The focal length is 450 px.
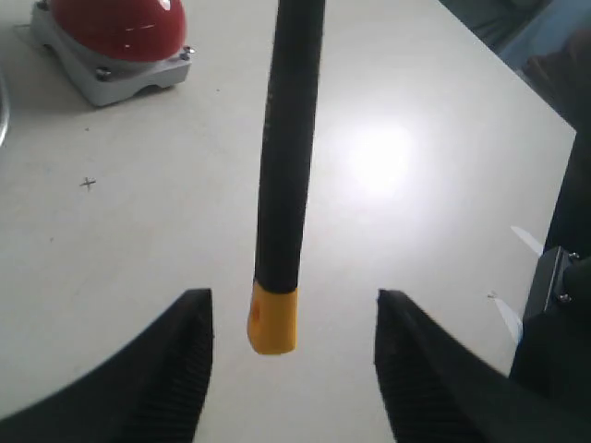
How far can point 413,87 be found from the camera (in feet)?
1.86

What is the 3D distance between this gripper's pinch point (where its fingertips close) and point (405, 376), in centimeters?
3.3

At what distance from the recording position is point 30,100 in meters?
0.30

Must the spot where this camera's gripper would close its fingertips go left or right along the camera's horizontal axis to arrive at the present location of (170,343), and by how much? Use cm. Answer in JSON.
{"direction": "left", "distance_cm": 2.5}

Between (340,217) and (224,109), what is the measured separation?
0.434 feet

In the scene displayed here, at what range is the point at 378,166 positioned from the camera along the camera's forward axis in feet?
1.45

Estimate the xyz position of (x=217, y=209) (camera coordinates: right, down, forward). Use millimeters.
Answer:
(-54, 6, 322)

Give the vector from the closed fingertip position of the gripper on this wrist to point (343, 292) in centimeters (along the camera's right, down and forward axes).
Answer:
(3.5, 3.6, 21.7)

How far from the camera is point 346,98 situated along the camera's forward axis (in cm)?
48.0

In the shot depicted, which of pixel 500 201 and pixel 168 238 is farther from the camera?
pixel 500 201

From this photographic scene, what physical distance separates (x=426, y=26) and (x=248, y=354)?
597 mm

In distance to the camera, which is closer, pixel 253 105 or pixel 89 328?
pixel 89 328

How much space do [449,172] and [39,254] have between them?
40.3 cm

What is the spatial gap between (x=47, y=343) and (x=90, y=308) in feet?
0.08

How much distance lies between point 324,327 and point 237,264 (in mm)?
74

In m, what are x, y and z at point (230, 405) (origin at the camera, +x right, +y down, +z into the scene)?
(-0.035, 0.114, 0.254)

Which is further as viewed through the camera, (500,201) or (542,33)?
(542,33)

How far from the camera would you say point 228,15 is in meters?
0.46

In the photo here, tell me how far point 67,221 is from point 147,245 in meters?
0.05

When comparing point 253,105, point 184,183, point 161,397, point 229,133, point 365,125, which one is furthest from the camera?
point 365,125

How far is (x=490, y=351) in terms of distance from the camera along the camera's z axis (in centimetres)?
37.9

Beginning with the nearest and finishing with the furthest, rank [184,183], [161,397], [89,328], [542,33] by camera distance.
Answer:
[161,397]
[89,328]
[184,183]
[542,33]

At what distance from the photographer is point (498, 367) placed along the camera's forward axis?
37.4cm

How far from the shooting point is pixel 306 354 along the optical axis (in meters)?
0.29

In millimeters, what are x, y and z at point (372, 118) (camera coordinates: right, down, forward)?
(84, -88, 484)

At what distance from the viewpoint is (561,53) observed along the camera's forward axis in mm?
879

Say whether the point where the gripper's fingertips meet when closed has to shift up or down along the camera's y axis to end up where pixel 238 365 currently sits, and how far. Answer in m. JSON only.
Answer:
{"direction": "down", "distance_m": 0.065}
